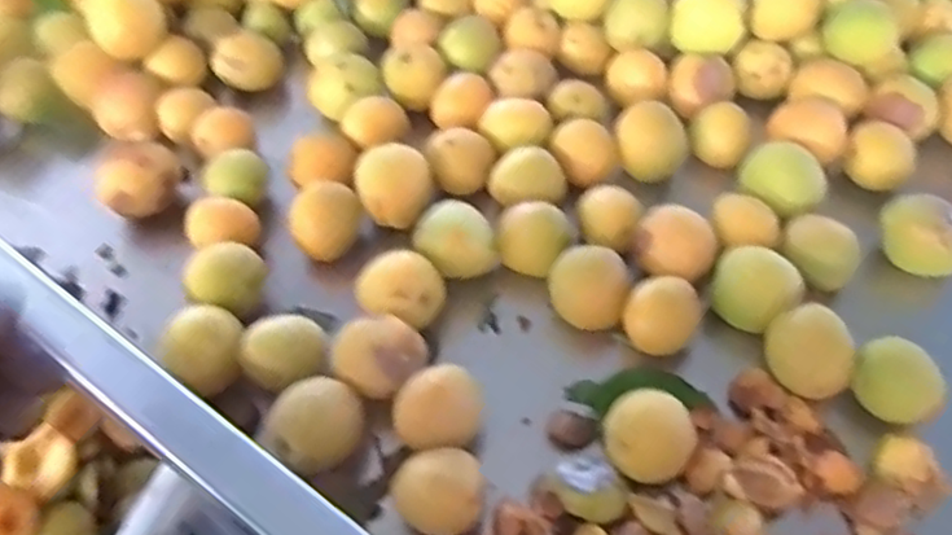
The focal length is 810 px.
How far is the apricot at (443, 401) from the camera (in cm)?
38.8
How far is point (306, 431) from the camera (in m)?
0.36
